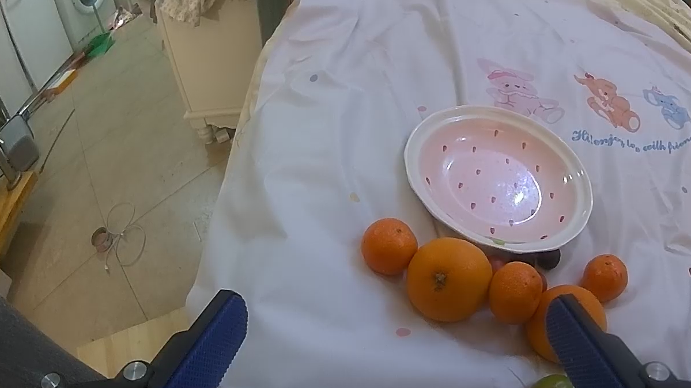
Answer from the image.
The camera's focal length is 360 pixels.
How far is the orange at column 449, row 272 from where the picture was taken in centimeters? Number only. 23.6
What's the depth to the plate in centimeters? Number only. 37.5
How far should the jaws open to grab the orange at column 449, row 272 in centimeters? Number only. 5.8
